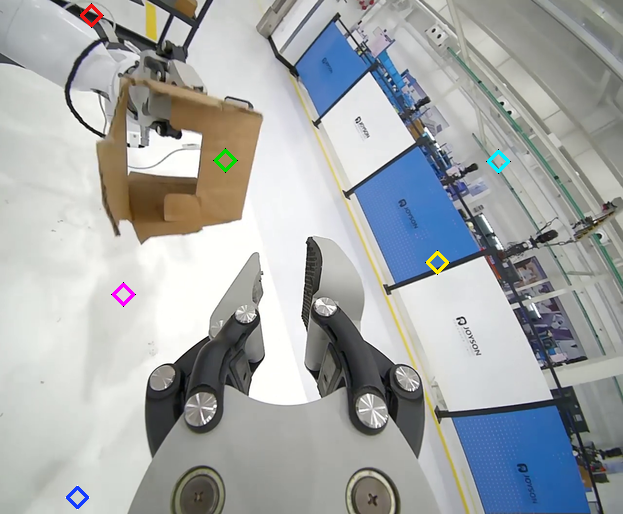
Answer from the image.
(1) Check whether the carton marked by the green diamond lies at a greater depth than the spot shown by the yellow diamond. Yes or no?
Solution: No
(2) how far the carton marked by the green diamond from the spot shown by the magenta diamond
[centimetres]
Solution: Around 36.0 centimetres
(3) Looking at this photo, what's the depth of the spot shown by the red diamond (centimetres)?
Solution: Around 112.7 centimetres
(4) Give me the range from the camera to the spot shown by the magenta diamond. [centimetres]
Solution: Around 39.5 centimetres
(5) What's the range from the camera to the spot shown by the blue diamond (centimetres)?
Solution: Around 25.2 centimetres
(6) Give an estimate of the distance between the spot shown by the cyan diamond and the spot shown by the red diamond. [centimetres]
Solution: Around 534.1 centimetres
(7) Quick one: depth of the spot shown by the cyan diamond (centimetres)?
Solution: Around 389.7 centimetres
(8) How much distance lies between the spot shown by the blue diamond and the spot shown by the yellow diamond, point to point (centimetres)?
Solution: Around 280.5 centimetres
